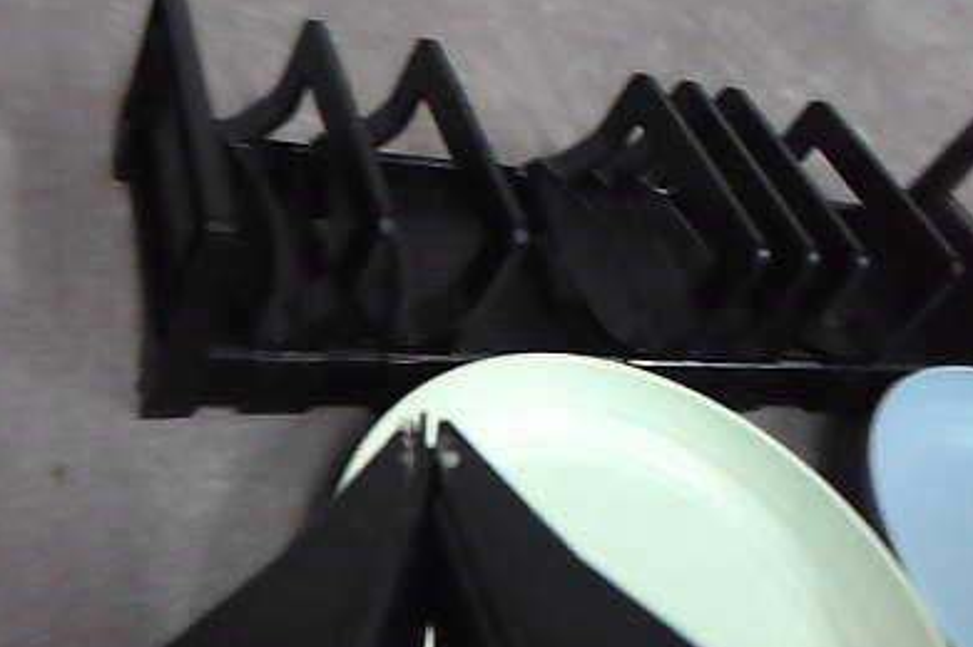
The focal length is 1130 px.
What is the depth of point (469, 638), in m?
0.094
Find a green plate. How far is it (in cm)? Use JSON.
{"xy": [665, 488], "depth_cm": 38.1}
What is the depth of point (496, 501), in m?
0.107
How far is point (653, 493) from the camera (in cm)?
37.9
